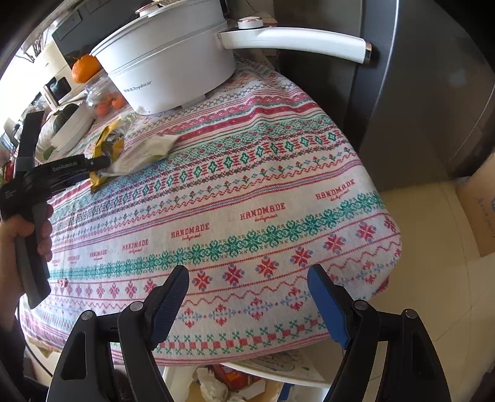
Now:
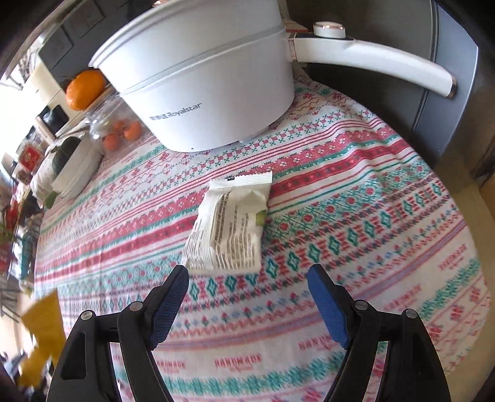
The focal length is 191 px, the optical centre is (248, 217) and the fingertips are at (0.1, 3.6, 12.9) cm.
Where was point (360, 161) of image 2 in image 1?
[255, 115]
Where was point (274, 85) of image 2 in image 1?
[205, 67]
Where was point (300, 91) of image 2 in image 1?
[240, 71]
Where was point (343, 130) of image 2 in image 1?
[254, 96]
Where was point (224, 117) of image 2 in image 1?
[167, 90]
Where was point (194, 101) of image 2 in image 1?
[147, 80]
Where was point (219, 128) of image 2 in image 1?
[165, 97]
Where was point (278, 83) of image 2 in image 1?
[211, 66]
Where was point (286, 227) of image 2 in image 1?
[186, 156]
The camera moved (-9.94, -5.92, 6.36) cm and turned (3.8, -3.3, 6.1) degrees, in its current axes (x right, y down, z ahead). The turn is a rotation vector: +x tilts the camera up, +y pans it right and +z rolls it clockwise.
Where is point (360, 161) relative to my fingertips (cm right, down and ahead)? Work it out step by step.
Match in image 1: (255, 115)
Lens distortion: too large to triangulate
Depth by eye ≈ 15.6 cm
Right of the camera ≈ 10.8 cm
Down from the camera ≈ -5.4 cm
From the fingertips = (right, down, depth) - fingertips = (10.8, -5.4, 15.6) - (0.1, 3.6, 12.9) = (10.7, -9.0, 2.7) cm
Is that point where the fingertips would close? no
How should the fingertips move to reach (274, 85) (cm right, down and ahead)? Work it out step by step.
Match in image 1: (205, 67)
Lens distortion: too large to triangulate
Depth by eye ≈ 16.3 cm
Right of the camera ≈ 2.7 cm
Down from the camera ≈ -13.8 cm
From the fingertips = (right, down, depth) - fingertips = (2.7, -13.8, 16.3) - (0.1, 3.6, 12.9) = (2.6, -17.4, 3.4) cm
Is that point where the fingertips would close? no
